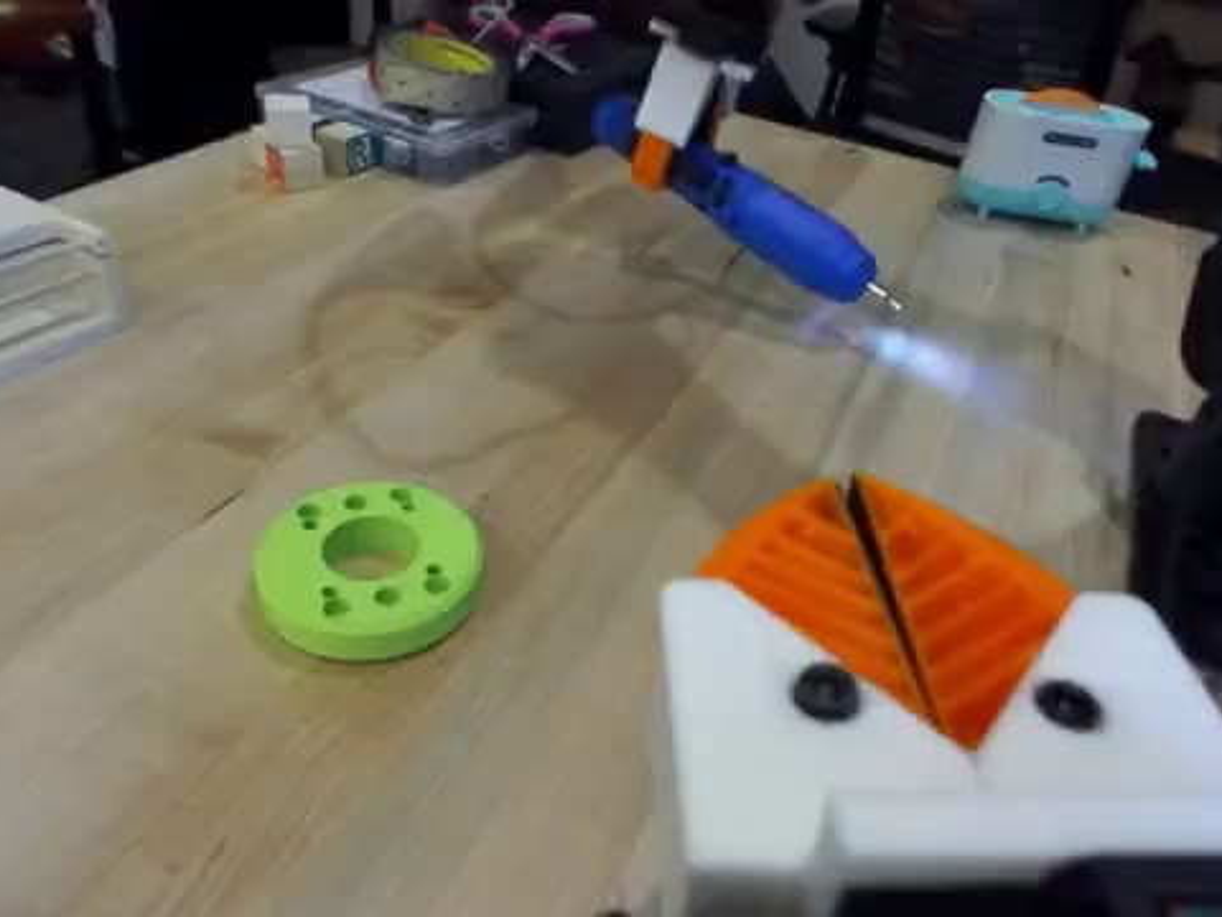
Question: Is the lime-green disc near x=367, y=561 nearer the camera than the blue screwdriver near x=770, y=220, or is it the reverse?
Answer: the lime-green disc

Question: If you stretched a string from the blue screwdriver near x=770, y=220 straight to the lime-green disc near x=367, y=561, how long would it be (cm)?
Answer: around 30.9 cm

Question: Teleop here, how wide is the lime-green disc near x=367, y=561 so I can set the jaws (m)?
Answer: around 0.085 m

